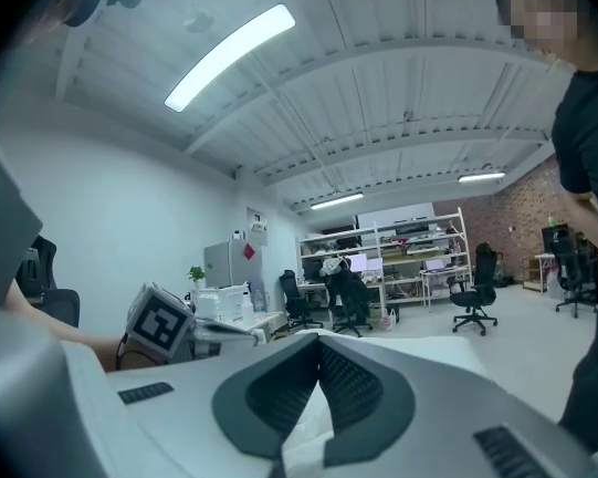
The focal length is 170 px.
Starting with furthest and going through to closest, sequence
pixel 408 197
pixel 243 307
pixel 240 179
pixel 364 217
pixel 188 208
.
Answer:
pixel 364 217 > pixel 408 197 > pixel 240 179 > pixel 188 208 > pixel 243 307

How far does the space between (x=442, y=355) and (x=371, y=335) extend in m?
2.18

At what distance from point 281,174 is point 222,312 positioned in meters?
2.52

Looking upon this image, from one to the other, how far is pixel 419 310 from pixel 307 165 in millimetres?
3356

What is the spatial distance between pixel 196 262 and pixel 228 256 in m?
0.52

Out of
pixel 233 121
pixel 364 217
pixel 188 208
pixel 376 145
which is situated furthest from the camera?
pixel 364 217

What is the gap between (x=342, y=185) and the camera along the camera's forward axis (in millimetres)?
3604

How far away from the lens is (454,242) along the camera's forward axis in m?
2.78

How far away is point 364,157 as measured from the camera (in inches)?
91.56

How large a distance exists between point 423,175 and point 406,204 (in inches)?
32.18

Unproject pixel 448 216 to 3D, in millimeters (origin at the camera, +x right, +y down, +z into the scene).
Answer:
(3128, -554, 2705)

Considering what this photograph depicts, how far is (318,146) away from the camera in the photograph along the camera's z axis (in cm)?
235.7

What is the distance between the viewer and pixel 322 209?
449.8cm

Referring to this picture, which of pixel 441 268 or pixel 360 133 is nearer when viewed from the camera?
pixel 360 133

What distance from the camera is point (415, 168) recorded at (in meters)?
2.82

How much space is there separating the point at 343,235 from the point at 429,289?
7.279 feet

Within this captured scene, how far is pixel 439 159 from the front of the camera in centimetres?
240.7

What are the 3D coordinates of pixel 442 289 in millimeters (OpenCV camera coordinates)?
(2966, 1002, 2591)

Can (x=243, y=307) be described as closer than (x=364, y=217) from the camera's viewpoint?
Yes

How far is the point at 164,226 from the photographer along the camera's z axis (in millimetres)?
1582

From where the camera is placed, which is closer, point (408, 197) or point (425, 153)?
point (425, 153)

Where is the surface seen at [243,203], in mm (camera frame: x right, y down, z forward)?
(-852, -557, 2510)

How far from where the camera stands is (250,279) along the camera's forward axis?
1.87 metres
